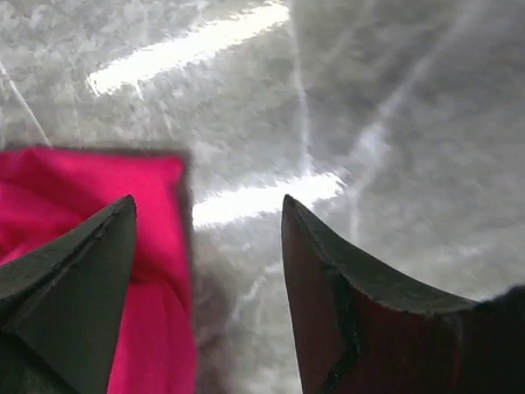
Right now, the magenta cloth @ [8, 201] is 0.12 metres from the gripper tips.
